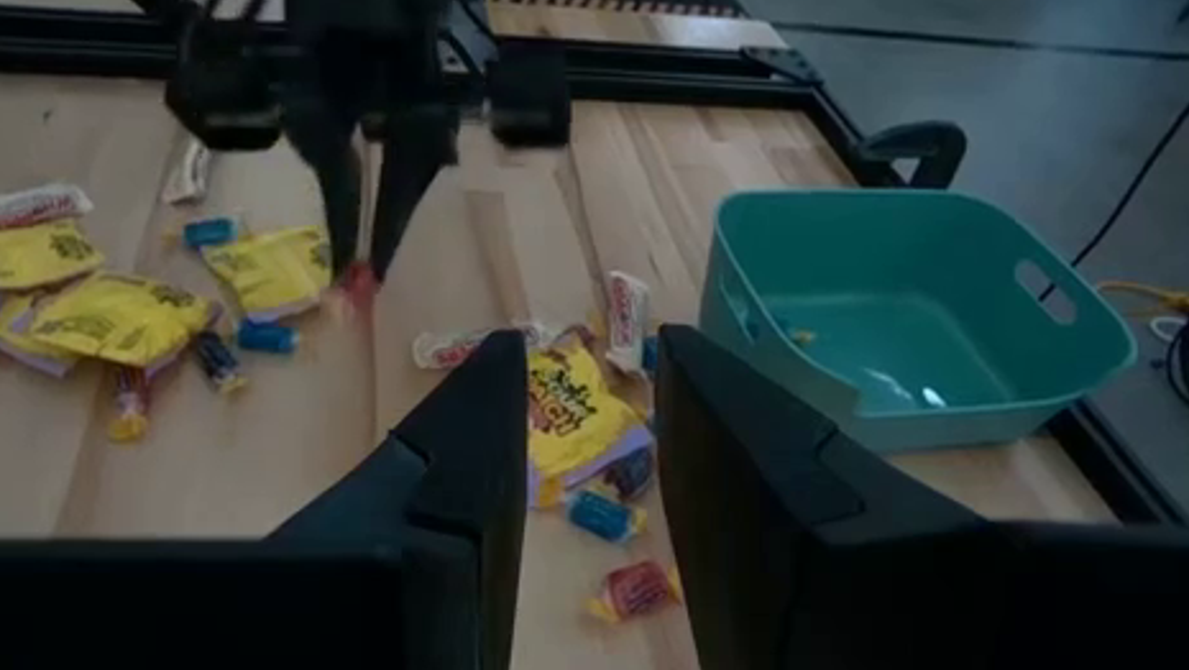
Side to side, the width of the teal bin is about 0.220 metres.
